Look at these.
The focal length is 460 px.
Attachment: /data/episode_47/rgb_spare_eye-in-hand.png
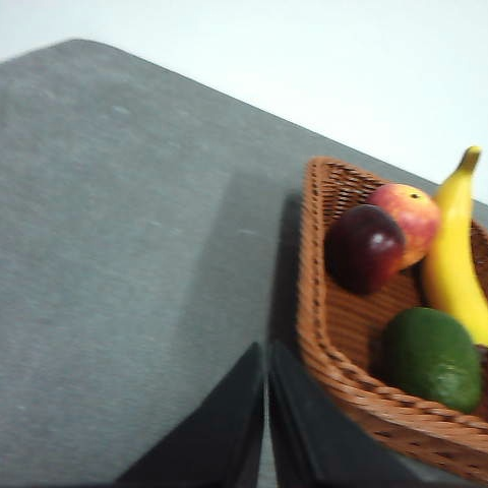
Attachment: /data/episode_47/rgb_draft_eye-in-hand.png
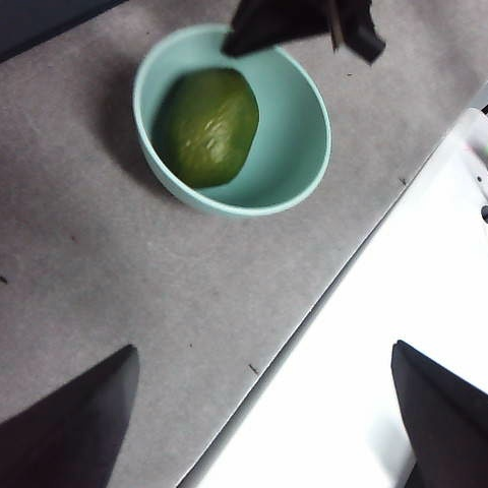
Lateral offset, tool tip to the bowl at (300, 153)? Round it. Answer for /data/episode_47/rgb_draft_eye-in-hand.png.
2 cm right
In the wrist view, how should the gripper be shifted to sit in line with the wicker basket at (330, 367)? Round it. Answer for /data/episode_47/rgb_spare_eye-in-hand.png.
3 cm right, 6 cm down
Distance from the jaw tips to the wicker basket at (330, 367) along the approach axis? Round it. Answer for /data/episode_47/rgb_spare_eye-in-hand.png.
around 8 cm
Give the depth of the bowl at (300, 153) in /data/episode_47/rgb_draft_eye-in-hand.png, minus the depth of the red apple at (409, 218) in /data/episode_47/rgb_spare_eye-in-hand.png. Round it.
-7 cm
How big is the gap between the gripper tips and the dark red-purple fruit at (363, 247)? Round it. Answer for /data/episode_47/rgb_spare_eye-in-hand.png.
around 23 cm
